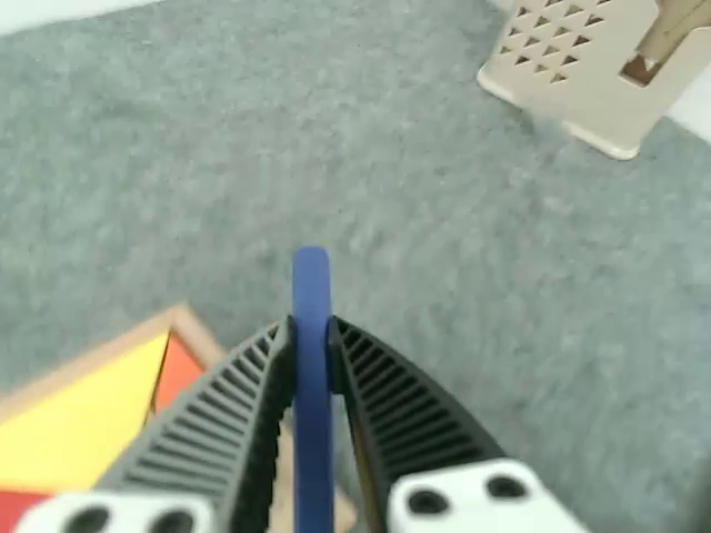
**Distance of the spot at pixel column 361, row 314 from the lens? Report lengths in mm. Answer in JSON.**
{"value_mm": 257}

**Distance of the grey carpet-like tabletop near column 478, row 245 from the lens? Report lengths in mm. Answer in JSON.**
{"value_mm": 303}

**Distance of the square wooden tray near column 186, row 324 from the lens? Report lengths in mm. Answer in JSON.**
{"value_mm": 228}

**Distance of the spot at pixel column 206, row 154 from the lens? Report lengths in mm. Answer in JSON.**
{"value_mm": 301}

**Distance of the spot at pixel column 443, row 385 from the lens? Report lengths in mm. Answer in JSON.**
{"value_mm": 244}

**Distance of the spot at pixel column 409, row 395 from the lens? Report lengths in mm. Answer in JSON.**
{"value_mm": 98}

